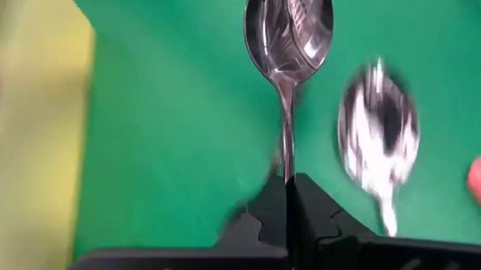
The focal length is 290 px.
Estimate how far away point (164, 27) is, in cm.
23.2
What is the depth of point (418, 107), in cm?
17.0
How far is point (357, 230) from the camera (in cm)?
6.5
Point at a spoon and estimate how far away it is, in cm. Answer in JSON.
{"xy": [377, 123], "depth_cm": 15.5}
